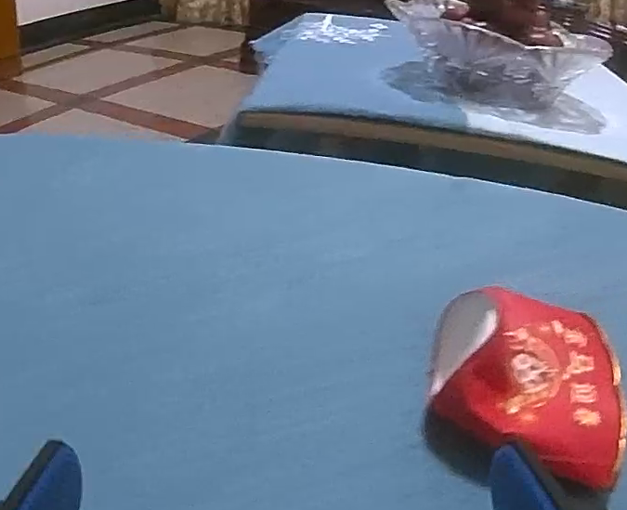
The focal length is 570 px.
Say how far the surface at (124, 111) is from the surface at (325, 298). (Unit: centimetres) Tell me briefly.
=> approx 196.8 centimeters
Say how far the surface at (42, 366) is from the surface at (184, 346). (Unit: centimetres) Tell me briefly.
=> approx 7.0 centimeters
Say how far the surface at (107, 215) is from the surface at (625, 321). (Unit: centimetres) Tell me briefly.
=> approx 33.3 centimeters
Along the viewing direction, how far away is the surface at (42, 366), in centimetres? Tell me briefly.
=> Somewhere near 24.5 centimeters.
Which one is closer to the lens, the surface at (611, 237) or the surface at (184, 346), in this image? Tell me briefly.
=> The surface at (184, 346), it seems.
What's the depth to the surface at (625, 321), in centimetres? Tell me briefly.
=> About 30.0 centimeters.
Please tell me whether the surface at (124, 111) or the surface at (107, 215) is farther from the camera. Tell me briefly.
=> Looks like the surface at (124, 111).
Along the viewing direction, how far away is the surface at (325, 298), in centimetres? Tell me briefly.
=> Depth: 30.2 centimeters.
